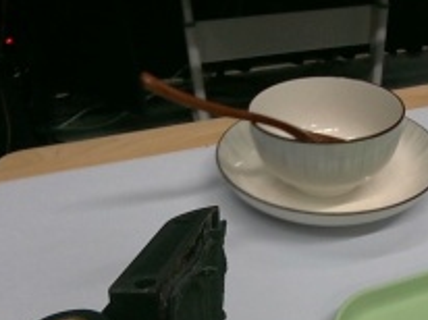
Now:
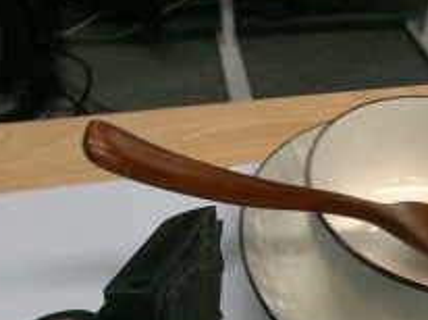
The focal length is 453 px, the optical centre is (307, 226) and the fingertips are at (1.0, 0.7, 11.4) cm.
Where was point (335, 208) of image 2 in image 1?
[264, 120]
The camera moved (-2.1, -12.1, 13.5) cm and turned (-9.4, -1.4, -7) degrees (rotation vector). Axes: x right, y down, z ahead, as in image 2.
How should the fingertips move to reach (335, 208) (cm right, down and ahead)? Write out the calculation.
In image 1: (264, 120)
Lens distortion: small
Without the rotation = (264, 120) rotated by (9.4, 1.4, 7) degrees = (292, 34)
Shift in y = 34 − 208 = -174 px
Pixels from centre = 34 − 226 = -192 px
Depth = (focal length × move down − pixels from centre × move ahead) ÷ shift = (453 × (-12.1) − (-192) × 13.5) ÷ (-174) = (-5481.3 − (-2592)) ÷ (-174) = -2889.3 ÷ (-174) = 16.6 cm
Right of the camera = (x − centre x) × depth ÷ focal length = (335 − 307) × 16.6 ÷ 453 = 1.0 cm
Down from the camera = (y − centre y) × depth ÷ focal length = (208 − 226) × 16.6 ÷ 453 = -0.7 cm
From the fingertips = (right, down, depth) − fingertips = (1.0, -0.7, 16.6) − (1.0, 0.7, 11.4) = (0.0, -1.4, 5.2) cm
Between the fingers? no
